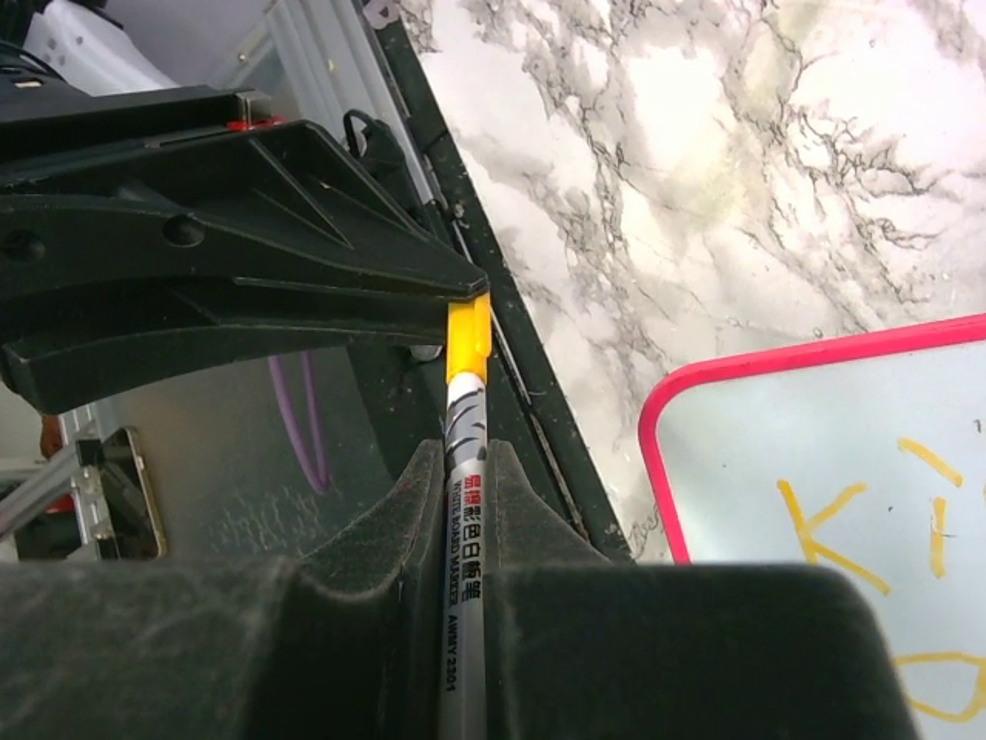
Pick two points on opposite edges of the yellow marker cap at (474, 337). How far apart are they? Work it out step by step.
Actual span ≈ 1.2 cm
Opposite edges: (449, 337), (490, 337)
Span in pixels = 490 − 449 = 41 px
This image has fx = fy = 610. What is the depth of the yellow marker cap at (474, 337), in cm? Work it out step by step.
Depth = focal length × actual span ÷ span in pixels = 610 × 1.2 ÷ 41 = 17.9 cm
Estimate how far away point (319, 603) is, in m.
0.043
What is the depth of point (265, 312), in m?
0.173
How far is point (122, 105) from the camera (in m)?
0.160
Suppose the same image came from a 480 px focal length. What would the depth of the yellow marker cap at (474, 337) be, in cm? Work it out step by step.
Depth = focal length × actual span ÷ span in pixels = 480 × 1.2 ÷ 41 = 14.0 cm
